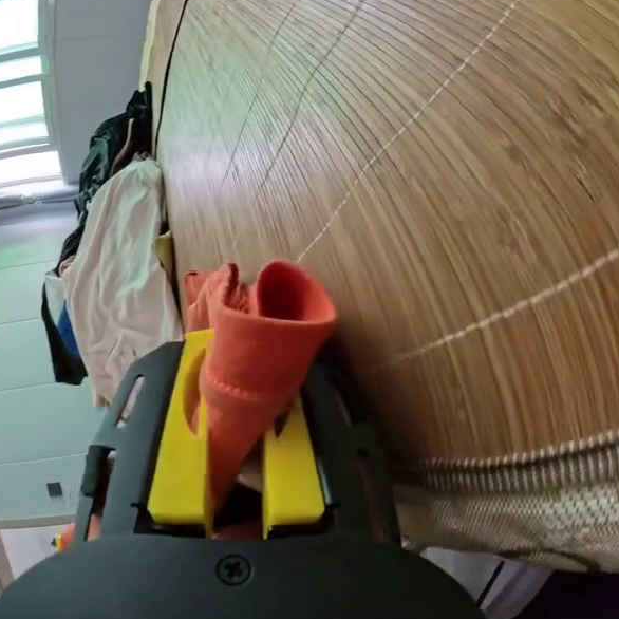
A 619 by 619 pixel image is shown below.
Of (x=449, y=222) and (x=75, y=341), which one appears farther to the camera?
(x=75, y=341)

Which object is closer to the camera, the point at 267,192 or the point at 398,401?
the point at 398,401

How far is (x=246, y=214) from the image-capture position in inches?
8.78

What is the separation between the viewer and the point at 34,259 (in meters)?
1.821

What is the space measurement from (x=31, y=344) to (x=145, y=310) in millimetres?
2048

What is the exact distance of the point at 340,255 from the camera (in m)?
0.139

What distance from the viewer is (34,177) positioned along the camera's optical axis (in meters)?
1.780

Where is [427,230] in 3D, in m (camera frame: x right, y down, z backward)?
(0.041, -0.027, -0.100)

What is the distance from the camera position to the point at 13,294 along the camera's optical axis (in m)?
1.620

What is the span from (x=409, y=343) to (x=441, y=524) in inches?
2.91

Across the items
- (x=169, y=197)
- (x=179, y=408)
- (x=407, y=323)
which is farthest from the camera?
(x=169, y=197)

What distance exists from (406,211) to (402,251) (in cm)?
1.5

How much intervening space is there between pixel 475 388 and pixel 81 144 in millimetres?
2799

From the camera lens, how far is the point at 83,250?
0.599 meters

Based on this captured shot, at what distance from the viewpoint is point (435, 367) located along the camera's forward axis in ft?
0.323

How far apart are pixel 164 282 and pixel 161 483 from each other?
0.538 meters

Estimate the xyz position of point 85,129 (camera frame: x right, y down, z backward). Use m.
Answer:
(-1.590, -1.476, -1.621)

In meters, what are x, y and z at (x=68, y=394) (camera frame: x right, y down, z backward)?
(-1.738, 0.591, -1.610)

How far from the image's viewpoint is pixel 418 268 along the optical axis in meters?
0.104

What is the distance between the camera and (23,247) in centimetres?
179.0

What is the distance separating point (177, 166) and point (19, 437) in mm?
2273

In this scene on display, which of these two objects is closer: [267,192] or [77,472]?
[267,192]

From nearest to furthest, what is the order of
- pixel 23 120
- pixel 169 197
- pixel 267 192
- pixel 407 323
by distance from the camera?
1. pixel 407 323
2. pixel 267 192
3. pixel 169 197
4. pixel 23 120
